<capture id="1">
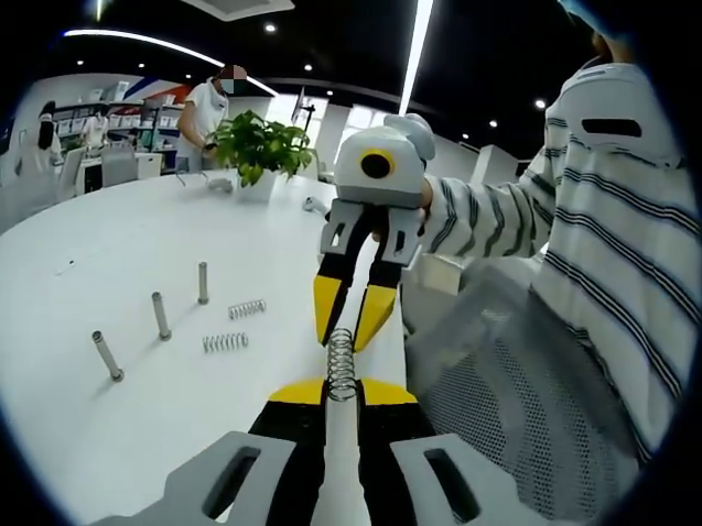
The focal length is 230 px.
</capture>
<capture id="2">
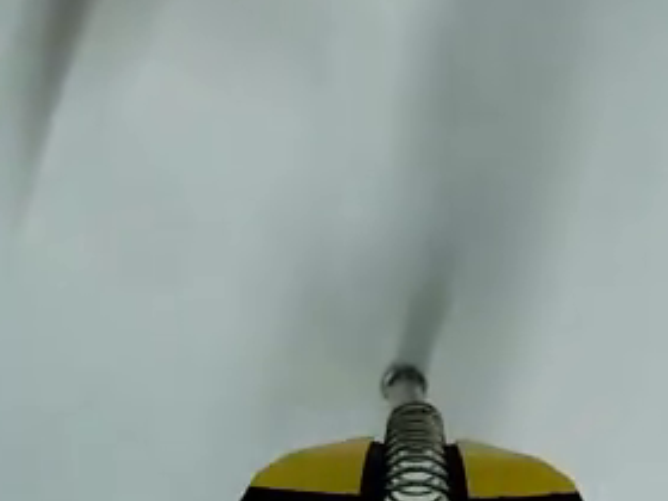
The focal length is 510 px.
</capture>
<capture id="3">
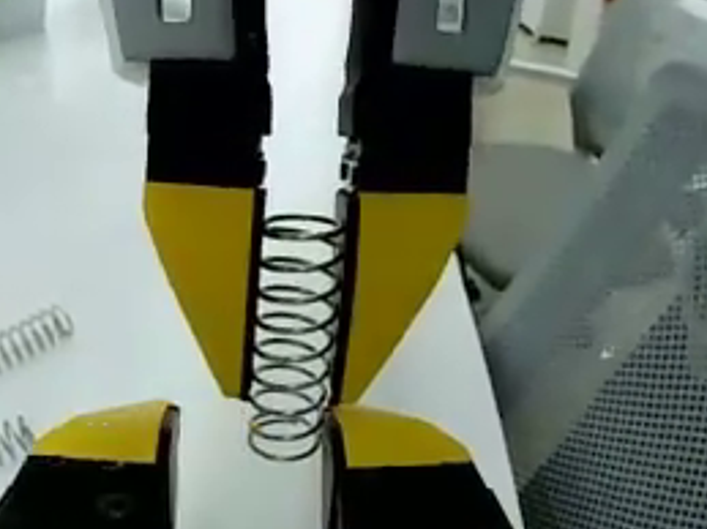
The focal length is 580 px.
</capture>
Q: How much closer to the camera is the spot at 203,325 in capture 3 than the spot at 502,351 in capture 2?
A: 0.074 metres
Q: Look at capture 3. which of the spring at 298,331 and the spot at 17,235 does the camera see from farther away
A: the spot at 17,235
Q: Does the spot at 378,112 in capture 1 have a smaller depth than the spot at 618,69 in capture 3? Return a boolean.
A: false
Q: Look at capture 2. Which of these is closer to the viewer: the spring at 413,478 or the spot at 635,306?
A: the spring at 413,478
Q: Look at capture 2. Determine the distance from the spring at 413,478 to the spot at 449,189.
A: 0.112 metres
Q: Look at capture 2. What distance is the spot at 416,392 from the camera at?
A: 0.180 metres
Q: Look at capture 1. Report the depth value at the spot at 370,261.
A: 0.577 metres
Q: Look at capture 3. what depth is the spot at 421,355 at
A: 0.283 metres
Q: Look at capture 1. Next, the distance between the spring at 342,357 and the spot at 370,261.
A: 0.452 metres
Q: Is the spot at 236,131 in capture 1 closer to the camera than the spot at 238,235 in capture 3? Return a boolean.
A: false
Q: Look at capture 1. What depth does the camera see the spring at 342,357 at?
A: 0.133 metres
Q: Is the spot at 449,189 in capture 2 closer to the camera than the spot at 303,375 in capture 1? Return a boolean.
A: true
